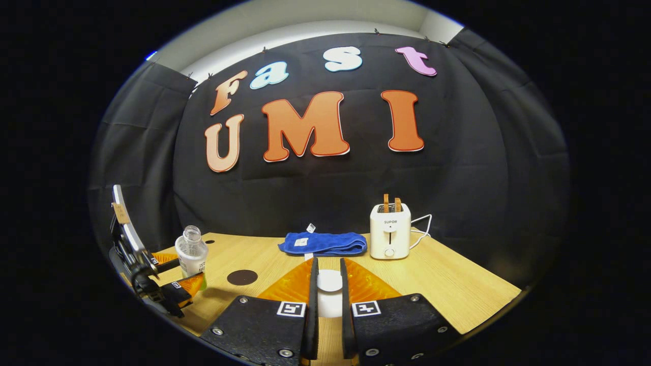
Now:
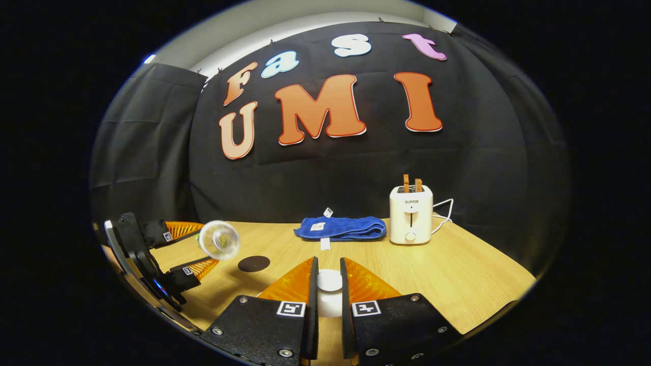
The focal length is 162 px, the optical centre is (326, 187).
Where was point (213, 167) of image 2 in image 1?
[198, 179]
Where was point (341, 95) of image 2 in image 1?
[327, 114]
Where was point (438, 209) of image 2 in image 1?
[417, 224]
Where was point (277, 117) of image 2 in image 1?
[263, 133]
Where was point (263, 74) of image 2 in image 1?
[252, 85]
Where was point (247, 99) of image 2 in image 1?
[234, 110]
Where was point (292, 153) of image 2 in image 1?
[276, 170]
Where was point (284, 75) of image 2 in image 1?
[272, 88]
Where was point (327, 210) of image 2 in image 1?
[310, 226]
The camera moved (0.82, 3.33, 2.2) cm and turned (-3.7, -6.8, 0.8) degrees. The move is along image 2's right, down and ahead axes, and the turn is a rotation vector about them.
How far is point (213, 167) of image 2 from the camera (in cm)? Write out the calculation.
Match in image 1: (198, 179)
Lens distortion: too large to triangulate
Depth: about 75.2 cm
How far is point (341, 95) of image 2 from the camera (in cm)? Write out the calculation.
Match in image 1: (327, 114)
Lens distortion: too large to triangulate
Depth: about 52.8 cm
